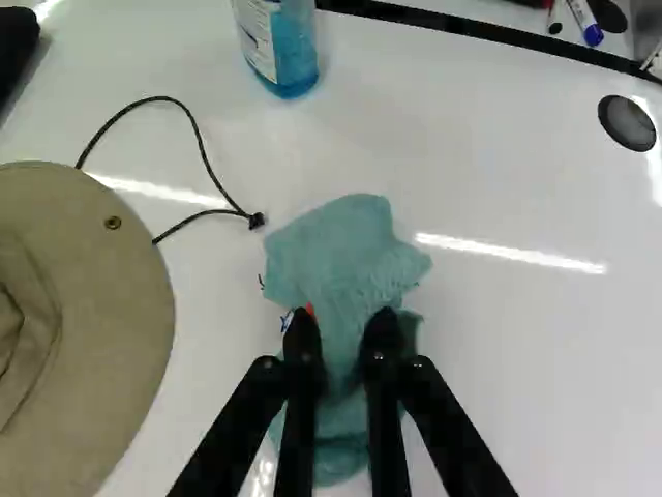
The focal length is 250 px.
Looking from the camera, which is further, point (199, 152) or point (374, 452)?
point (199, 152)

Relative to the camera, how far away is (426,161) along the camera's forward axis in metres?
0.273

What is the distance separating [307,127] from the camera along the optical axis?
0.895ft

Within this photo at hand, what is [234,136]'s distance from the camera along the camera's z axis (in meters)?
0.263

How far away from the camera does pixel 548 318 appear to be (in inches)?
9.35

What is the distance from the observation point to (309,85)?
27.7 centimetres

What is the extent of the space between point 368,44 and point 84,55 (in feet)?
1.124

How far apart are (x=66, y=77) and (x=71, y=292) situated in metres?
0.262

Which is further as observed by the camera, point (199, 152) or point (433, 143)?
point (433, 143)

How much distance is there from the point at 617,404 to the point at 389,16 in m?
0.515

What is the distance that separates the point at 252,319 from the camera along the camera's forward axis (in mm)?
217

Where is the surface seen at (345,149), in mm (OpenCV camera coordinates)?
(7, -118, 270)

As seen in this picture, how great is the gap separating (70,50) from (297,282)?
0.418m

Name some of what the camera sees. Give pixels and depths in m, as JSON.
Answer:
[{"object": "tabletop", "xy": [527, 361], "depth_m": 0.226}, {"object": "green towel", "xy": [342, 250], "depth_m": 0.144}, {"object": "hat", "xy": [72, 343], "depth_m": 0.188}]

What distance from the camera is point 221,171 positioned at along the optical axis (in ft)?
0.825

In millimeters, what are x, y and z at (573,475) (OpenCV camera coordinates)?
(203, 190, 203)

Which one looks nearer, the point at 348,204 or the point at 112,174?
the point at 348,204

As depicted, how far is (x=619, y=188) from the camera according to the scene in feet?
0.926
